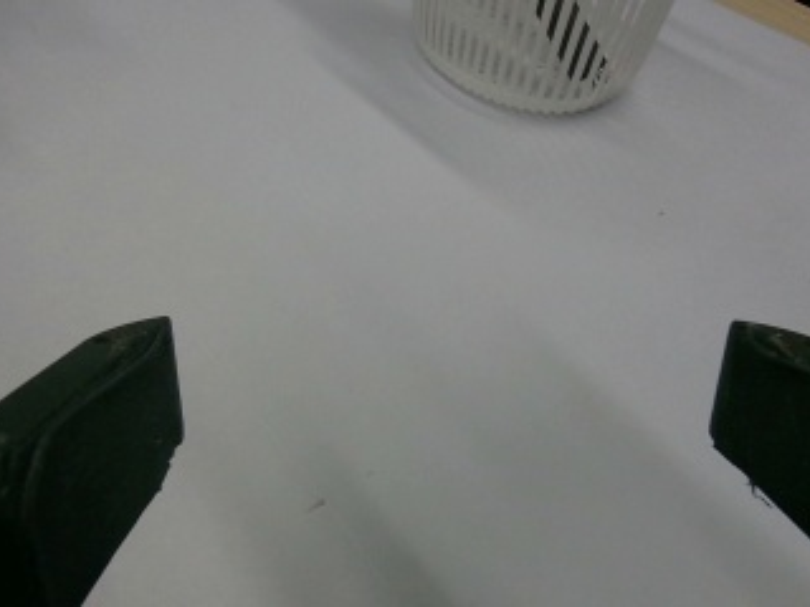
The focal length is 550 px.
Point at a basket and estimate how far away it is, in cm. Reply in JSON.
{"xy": [540, 44], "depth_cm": 24.2}
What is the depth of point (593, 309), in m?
0.215
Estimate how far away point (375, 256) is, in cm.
22.5
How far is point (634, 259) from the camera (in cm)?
23.0
